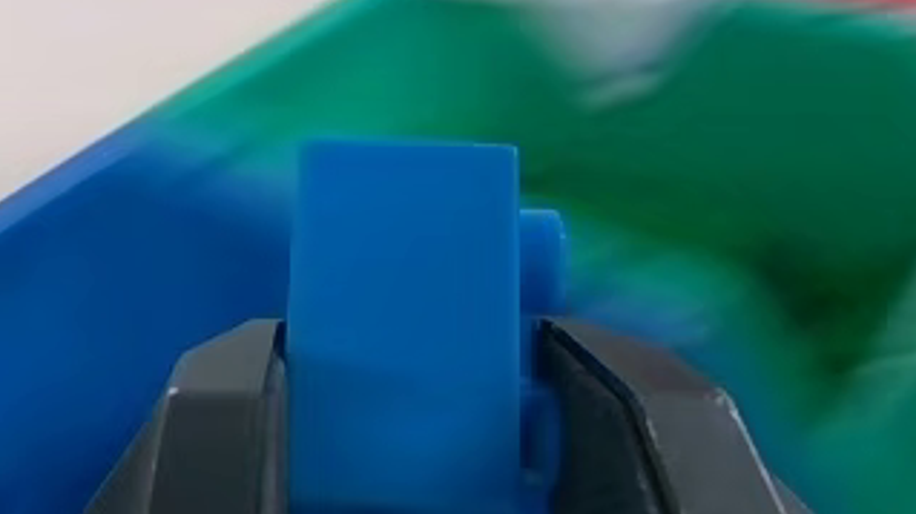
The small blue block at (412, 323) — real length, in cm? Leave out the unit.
3.0
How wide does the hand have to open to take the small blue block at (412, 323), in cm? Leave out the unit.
1.9
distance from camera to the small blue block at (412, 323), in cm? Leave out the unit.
9.2
